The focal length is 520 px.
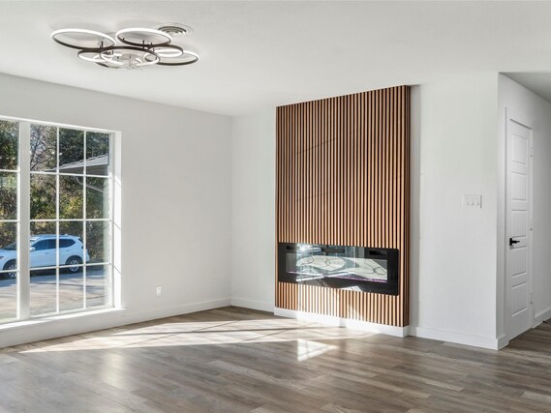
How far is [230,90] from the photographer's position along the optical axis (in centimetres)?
576

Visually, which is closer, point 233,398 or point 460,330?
point 233,398

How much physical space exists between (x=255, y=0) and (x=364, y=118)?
290 cm

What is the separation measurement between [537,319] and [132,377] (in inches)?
187

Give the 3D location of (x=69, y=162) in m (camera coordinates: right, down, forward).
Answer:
(-2.29, -0.48, 5.77)

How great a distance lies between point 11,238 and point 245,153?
10.6ft

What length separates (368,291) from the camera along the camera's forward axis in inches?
232

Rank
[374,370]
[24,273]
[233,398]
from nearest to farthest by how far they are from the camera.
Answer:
[233,398] → [374,370] → [24,273]

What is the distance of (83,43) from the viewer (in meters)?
4.13

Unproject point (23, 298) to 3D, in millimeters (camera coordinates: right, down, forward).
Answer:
(-2583, 944, 5320)

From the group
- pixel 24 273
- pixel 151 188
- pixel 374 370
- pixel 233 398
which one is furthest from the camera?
pixel 151 188

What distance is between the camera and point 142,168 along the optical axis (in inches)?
249

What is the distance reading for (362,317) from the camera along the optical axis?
19.4ft

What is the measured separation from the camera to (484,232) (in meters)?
5.20

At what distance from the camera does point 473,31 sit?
389 centimetres

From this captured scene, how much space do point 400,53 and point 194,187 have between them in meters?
3.45

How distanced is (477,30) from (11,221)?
460 centimetres

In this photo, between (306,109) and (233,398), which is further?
(306,109)

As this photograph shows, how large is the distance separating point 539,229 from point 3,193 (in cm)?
609

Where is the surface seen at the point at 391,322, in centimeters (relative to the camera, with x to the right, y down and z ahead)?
(125, 125, 566)

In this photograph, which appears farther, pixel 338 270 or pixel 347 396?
pixel 338 270

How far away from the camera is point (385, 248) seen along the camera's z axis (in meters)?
5.76

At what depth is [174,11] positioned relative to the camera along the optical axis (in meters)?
3.47
